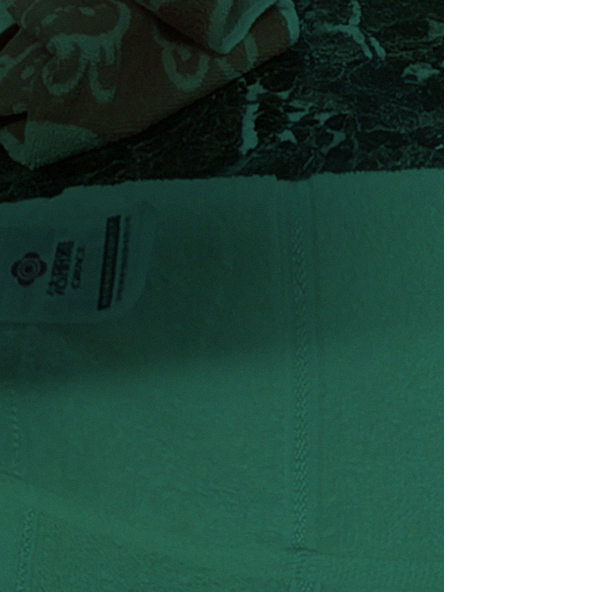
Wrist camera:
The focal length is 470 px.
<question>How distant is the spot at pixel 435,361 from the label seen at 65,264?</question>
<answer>10.6 centimeters.</answer>
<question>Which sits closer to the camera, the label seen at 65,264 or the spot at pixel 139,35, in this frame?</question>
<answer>The label seen at 65,264.</answer>
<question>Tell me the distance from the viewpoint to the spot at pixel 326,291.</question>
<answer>11.7 centimeters.</answer>
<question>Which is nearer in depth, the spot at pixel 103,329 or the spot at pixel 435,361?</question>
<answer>The spot at pixel 435,361.</answer>
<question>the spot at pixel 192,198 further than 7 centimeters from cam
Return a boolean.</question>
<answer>True</answer>
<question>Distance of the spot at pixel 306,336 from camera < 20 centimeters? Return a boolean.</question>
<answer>True</answer>
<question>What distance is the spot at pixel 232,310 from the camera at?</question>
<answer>12.0 centimeters.</answer>
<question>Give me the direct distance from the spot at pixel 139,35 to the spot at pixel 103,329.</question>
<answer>11.5 centimeters.</answer>
